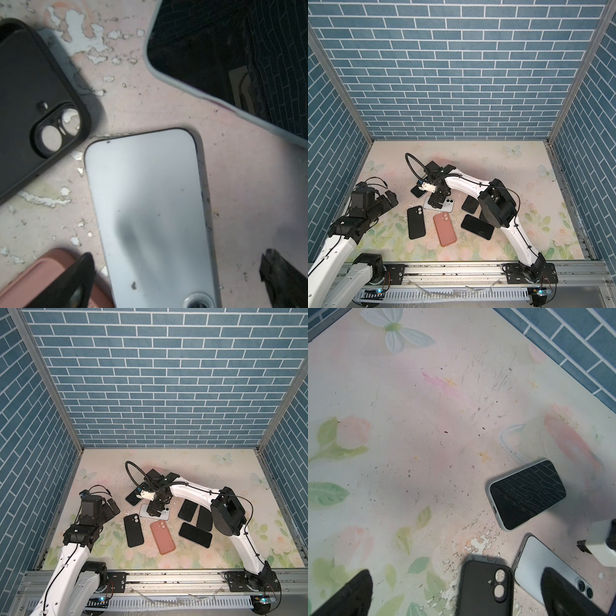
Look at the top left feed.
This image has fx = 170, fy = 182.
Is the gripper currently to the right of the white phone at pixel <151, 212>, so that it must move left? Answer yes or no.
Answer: Yes.
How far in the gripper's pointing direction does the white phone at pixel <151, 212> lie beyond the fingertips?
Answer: Close to 25 mm.
